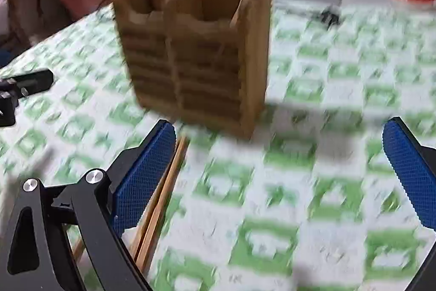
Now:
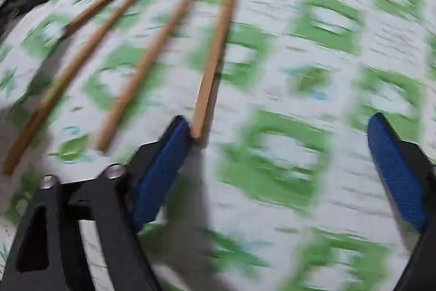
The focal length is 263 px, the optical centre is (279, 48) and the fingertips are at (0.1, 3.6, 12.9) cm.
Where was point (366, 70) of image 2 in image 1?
[301, 289]
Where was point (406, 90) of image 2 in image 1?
out of view
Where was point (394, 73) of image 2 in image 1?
[329, 285]
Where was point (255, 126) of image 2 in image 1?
out of view
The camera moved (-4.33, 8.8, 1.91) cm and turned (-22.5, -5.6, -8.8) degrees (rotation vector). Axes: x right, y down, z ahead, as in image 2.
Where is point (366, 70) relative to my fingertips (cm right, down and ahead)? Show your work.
In image 1: (301, 289)
Lens distortion: too large to triangulate
Depth by eye ≈ 14.7 cm
Right of the camera ≈ 5.0 cm
Down from the camera ≈ 1.3 cm
Offset = (right, down, depth) - fingertips = (5.0, 1.3, 14.7) - (0.1, 3.6, 12.9) = (4.9, -2.3, 1.8) cm
Between the fingers? no
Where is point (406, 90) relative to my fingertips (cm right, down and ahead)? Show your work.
In image 1: out of view, so can't triangulate
Depth by eye ≈ 13.9 cm
Right of the camera ≈ 7.4 cm
Down from the camera ≈ 2.4 cm
Offset = (right, down, depth) - fingertips = (7.4, 2.4, 13.9) - (0.1, 3.6, 12.9) = (7.3, -1.2, 1.0) cm
Between the fingers? no
